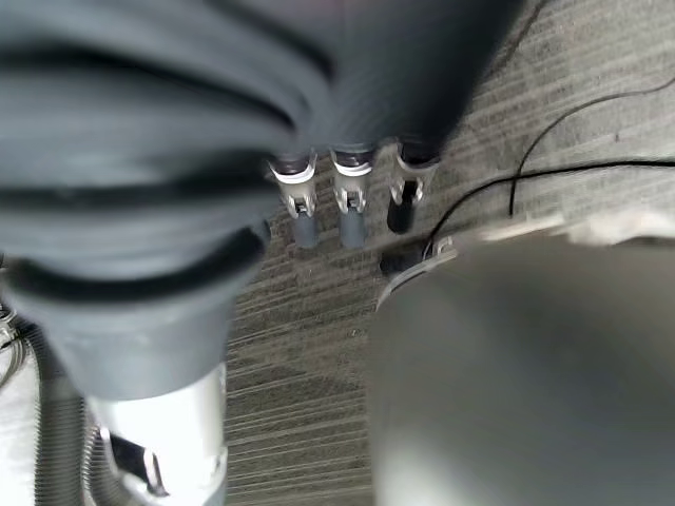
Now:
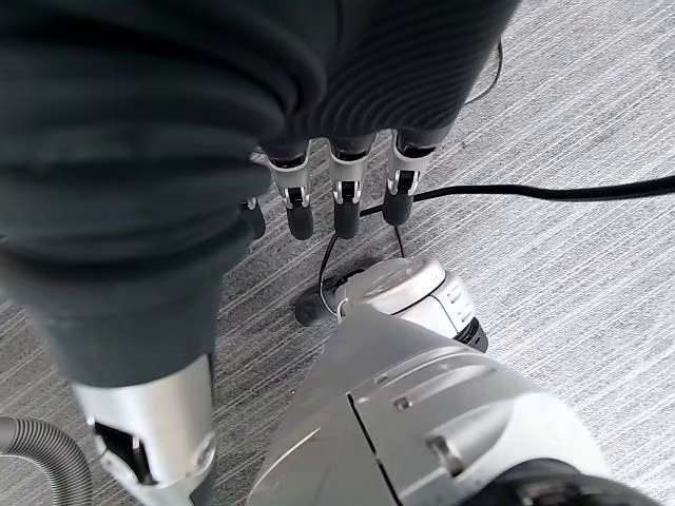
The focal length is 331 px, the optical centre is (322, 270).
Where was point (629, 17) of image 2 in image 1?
out of view
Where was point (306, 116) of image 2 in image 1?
on the gripper
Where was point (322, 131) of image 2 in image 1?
on the gripper
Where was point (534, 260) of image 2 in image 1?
hidden
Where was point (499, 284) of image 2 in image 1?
hidden
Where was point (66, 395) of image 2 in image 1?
hidden
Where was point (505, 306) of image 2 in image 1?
hidden
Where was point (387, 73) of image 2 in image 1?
on the gripper
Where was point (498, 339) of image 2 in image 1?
hidden
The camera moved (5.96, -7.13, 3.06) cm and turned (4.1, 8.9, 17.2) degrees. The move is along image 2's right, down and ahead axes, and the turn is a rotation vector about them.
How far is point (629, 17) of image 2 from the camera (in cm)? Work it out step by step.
In image 1: out of view, so can't triangulate
Estimated depth ≈ 52.1 cm
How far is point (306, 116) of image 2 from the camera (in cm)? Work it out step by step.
In image 1: it moves with the camera, so can't triangulate
Estimated depth ≈ 7.3 cm
